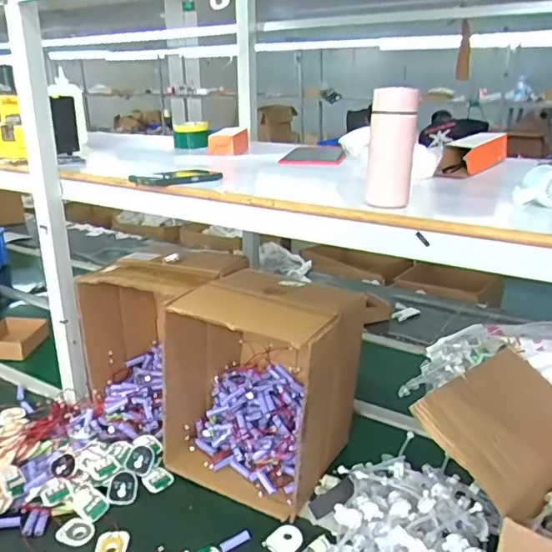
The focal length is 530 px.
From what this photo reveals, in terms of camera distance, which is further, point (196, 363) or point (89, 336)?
point (89, 336)

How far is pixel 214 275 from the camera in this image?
1158 mm

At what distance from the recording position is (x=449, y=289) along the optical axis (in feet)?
8.685

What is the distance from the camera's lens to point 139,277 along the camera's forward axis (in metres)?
1.138

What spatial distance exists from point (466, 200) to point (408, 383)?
19.65 inches

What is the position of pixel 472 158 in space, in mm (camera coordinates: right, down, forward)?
(511, -307, 1381)

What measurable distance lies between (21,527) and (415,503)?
27.32 inches

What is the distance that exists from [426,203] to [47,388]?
106.1 cm

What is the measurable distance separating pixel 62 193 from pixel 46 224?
74mm

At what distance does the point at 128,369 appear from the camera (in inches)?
54.11

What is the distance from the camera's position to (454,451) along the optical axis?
0.792 metres

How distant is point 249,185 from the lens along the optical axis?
4.787 feet

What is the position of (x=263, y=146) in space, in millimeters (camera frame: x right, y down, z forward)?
(-41, -407, 1665)

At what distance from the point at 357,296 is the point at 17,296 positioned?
162.6 cm

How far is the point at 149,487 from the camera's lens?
1024 mm

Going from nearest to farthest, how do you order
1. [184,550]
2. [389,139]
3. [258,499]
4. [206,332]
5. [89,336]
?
[389,139]
[184,550]
[258,499]
[206,332]
[89,336]

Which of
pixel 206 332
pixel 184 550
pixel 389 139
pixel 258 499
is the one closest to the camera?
pixel 389 139

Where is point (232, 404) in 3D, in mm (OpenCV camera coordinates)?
(-94, 276, 1135)

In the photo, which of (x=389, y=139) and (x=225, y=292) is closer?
(x=389, y=139)

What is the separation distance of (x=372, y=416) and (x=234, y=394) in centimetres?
35.3

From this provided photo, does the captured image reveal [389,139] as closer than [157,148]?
Yes

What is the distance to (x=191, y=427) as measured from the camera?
43.81 inches

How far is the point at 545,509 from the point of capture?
0.837m
